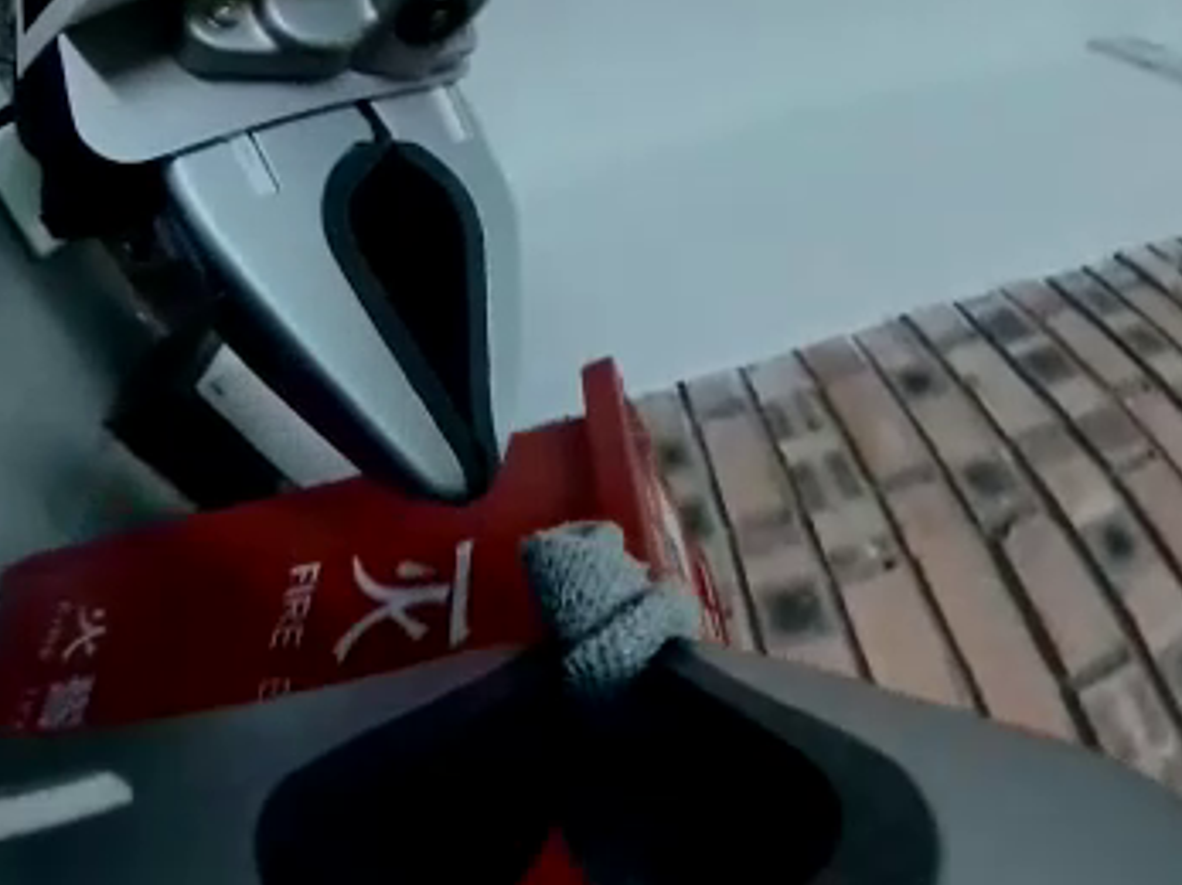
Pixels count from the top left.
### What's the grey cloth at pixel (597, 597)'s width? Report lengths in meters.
0.03 meters

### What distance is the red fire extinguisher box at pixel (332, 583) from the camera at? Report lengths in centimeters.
20 centimeters

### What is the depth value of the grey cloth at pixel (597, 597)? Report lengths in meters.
0.11 meters

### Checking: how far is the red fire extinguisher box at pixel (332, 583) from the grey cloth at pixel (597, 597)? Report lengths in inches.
6 inches

